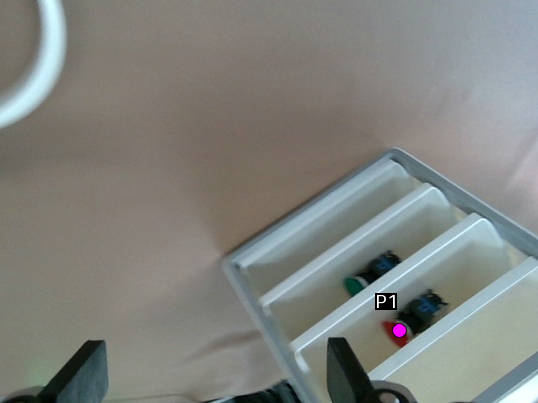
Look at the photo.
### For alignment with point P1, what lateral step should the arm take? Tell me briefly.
My estimate is 20.0 centimetres right.

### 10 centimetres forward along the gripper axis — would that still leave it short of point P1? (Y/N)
Y

